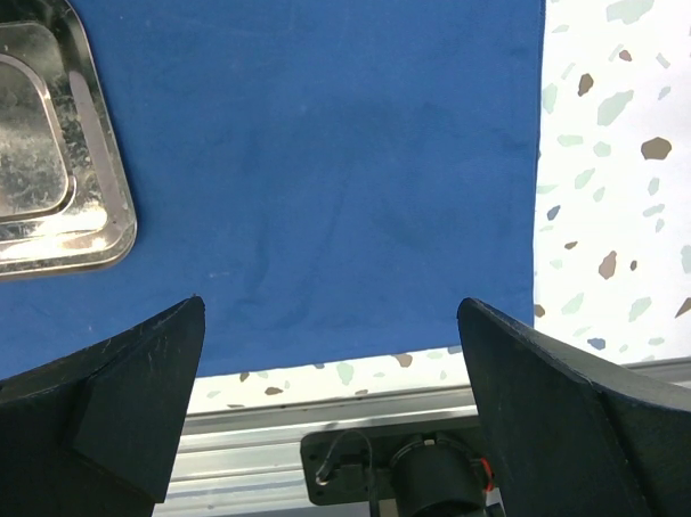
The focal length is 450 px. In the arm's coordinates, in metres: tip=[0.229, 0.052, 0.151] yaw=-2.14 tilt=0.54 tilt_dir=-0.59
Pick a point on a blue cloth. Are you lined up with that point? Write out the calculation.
Blue cloth: pixel (327, 133)
Where the gripper would land: (330, 211)
Gap right in the picture ~ -0.001 m
Gap up in the picture ~ 0.047 m
Picture right, in the arm's axes = (cos(yaw), sin(yaw)) = (cos(-2.14), sin(-2.14)) = (-0.539, -0.842)
Picture up, in the arm's axes = (-sin(yaw), cos(yaw)) = (0.842, -0.539)
Move = gap right * picture right + gap up * picture up = -0.001 * (-0.539, -0.842) + 0.047 * (0.842, -0.539) = (0.040, -0.024) m
Goal = tip + move = (0.229, 0.052) + (0.040, -0.024) = (0.269, 0.028) m
Distance to move = sqrt(0.040**2 + (-0.024)**2) = 0.047 m
Lined up (within 0.02 m)? 0.047 >= 0.02, so no
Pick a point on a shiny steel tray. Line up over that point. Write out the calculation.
Shiny steel tray: pixel (46, 197)
Where the gripper would land: (330, 211)
Gap right in the picture ~ -0.175 m
Gap up in the picture ~ 0.010 m
Picture right, in the arm's axes = (cos(yaw), sin(yaw)) = (cos(-2.14), sin(-2.14)) = (-0.539, -0.842)
Picture up, in the arm's axes = (-sin(yaw), cos(yaw)) = (0.842, -0.539)
Move = gap right * picture right + gap up * picture up = -0.175 * (-0.539, -0.842) + 0.010 * (0.842, -0.539) = (0.103, 0.142) m
Goal = tip + move = (0.229, 0.052) + (0.103, 0.142) = (0.332, 0.194) m
Distance to move = sqrt(0.103**2 + 0.142**2) = 0.175 m
Already lined up (within 0.02 m)? 0.175 >= 0.02, so no
